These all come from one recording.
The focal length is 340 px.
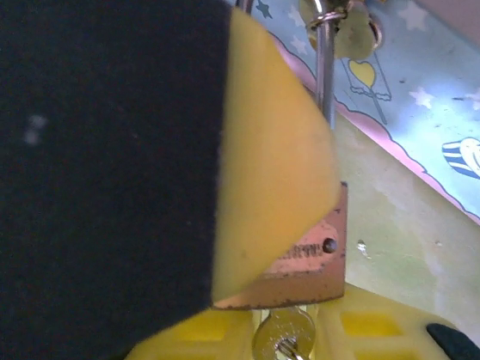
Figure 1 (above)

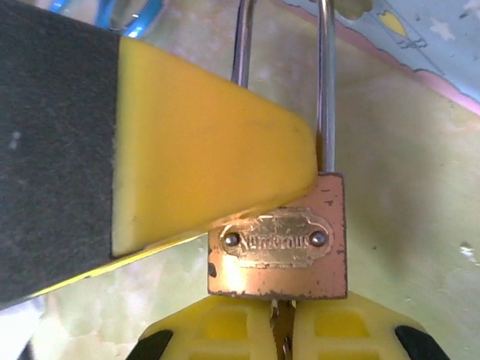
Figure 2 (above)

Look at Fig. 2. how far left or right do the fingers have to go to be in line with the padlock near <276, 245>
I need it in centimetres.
Left 0.2 cm.

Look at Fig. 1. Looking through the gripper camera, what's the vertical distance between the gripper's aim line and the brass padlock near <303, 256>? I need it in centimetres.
Up 2.7 cm.

